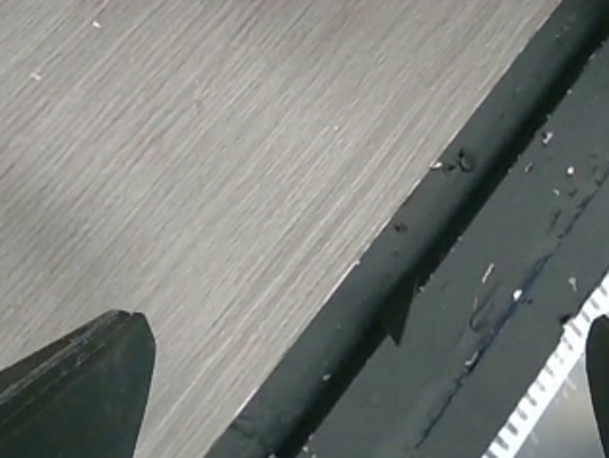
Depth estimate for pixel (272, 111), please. around 38.1cm
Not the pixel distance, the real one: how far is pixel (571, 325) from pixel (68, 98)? around 32.4cm
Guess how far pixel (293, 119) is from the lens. around 38.6cm
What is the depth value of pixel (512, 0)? around 43.9cm
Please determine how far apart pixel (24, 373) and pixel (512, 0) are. around 39.8cm
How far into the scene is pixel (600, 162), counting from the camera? around 47.5cm
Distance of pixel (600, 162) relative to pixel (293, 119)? around 21.5cm
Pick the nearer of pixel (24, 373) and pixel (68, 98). pixel (24, 373)
